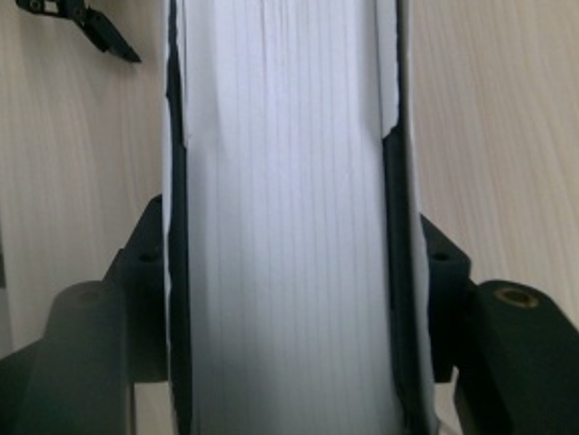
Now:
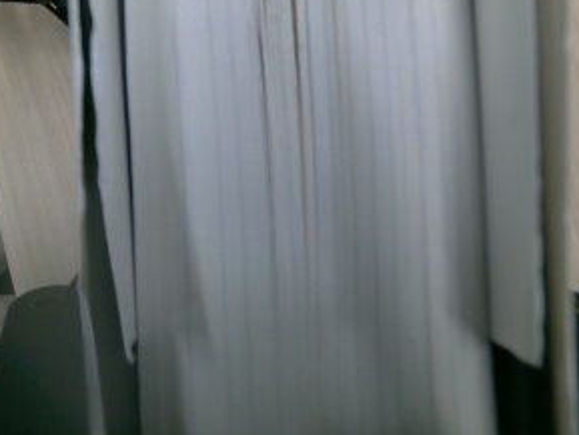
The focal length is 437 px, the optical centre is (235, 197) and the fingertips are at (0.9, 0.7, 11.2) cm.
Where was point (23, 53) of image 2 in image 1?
[46, 63]
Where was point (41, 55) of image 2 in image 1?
[61, 65]
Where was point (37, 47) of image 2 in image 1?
[59, 59]
